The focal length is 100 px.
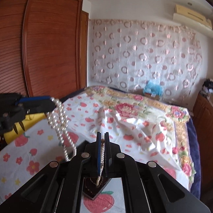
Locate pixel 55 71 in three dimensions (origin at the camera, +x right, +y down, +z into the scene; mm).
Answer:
(-535, -373, 927)

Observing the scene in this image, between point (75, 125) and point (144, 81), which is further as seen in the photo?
point (144, 81)

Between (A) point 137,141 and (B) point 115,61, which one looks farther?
(B) point 115,61

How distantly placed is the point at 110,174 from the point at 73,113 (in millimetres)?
841

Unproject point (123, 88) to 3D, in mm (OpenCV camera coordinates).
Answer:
(348, -386, 2093)

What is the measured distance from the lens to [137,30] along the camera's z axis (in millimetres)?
1412

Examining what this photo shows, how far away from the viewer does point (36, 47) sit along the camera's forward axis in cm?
61.3

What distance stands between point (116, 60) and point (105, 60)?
0.242m

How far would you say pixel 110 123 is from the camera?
2.789 ft

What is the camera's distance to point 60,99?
1083 mm

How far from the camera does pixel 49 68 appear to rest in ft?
2.777

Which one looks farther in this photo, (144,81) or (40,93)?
(144,81)

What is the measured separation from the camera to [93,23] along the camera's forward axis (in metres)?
1.636

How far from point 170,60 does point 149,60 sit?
0.408 meters

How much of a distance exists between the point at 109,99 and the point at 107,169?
1179 mm

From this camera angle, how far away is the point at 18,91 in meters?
0.623

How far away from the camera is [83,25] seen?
156.0 cm

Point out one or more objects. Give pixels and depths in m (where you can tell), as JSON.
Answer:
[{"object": "pearls", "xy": [61, 126]}, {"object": "thin beaded necklace", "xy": [102, 154]}, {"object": "box", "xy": [94, 193]}, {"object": "wooden wardrobe", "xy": [46, 48], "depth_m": 0.714}]
